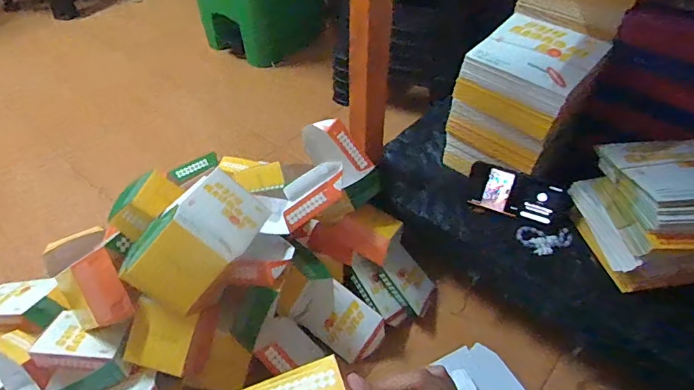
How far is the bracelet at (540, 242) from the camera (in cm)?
77.0
